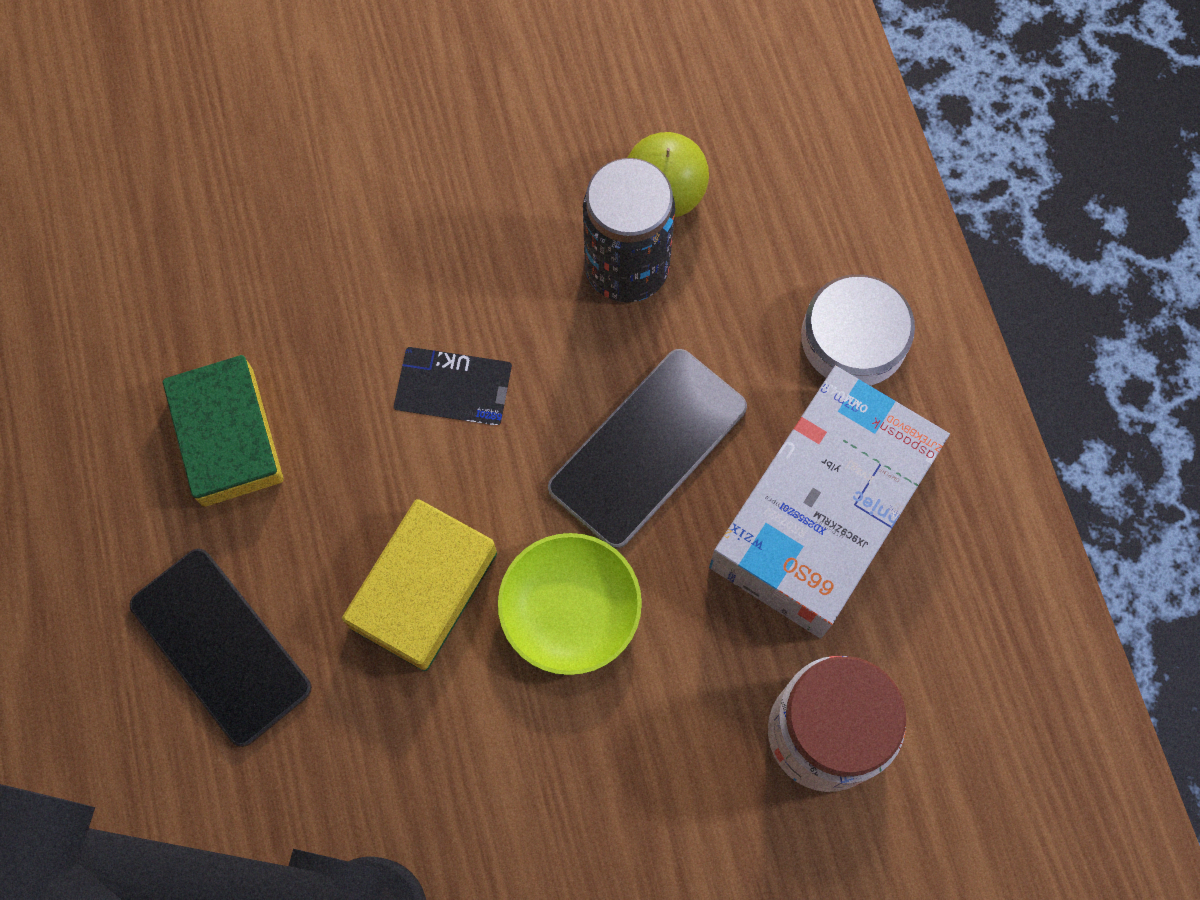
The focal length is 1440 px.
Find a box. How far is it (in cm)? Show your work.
Location: (828, 501)
Edges: (764, 602), (890, 399)
Size in the image = sqrt((890 - 764)^2 + (602 - 399)^2) = 239 px
Physical size: about 17.8 cm
Distance = focal length * physical size / size in the image = 1440 * 17.8 / 239 = 107.2 cm
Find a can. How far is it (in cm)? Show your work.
Location: (858, 328)
Edges: (804, 318), (913, 338)
Size in the image = sqrt((913 - 804)^2 + (338 - 318)^2) = 111 px
Physical size: about 8.5 cm
Distance = focal length * physical size / size in the image = 1440 * 8.5 / 111 = 110.3 cm
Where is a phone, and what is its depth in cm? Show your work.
Location: (220, 647)
Edges: (162, 574), (278, 720)
Size in the image = sqrt((278 - 162)^2 + (720 - 574)^2) = 186 px
Physical size: about 14.4 cm
Distance = focal length * physical size / size in the image = 1440 * 14.4 / 186 = 111.5 cm
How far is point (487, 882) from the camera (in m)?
1.027
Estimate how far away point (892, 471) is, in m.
1.060
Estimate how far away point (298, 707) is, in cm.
106.6
